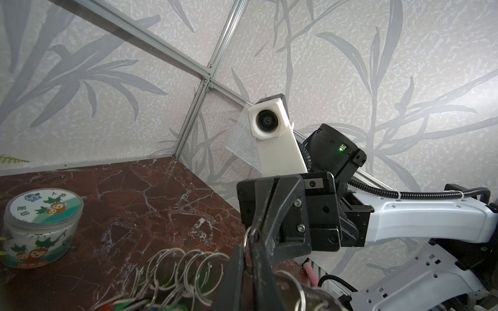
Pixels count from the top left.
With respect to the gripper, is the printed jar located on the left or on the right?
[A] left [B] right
[A] left
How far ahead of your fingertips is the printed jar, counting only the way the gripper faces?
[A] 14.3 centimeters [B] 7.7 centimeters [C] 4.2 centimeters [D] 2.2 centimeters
[A] 14.3 centimeters
